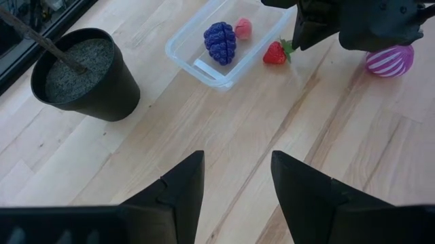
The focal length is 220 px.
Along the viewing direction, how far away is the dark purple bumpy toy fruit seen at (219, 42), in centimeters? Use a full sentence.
The range from the camera to the dark purple bumpy toy fruit seen at (219, 42) is 31.9 centimeters.
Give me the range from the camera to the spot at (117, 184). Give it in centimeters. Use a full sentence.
The spot at (117, 184) lies at roughly 30.9 centimeters from the camera.
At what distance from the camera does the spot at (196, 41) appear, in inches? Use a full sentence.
Seen from the camera, the spot at (196, 41) lies at a depth of 15.0 inches.
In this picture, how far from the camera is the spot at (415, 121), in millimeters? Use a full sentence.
In camera coordinates, the spot at (415, 121) has a depth of 266 millimeters.
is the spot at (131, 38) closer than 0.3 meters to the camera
nope
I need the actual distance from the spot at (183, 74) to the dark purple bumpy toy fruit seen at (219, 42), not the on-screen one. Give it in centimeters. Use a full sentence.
Measured in 3D, the distance from the spot at (183, 74) to the dark purple bumpy toy fruit seen at (219, 42) is 8.2 centimeters.
